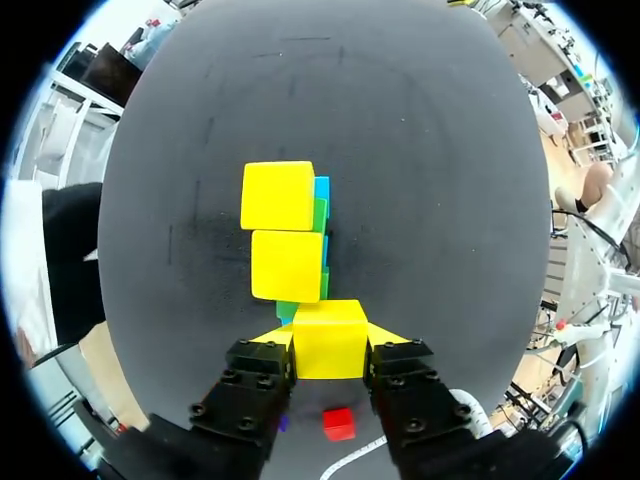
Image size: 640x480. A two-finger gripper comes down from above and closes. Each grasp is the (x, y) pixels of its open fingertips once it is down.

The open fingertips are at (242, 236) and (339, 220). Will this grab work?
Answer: Yes

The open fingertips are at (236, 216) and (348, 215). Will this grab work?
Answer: Yes

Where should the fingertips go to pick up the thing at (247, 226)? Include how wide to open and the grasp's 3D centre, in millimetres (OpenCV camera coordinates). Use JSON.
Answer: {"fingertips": [[242, 235], [341, 228]], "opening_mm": 58, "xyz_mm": [-22, -7, 117]}

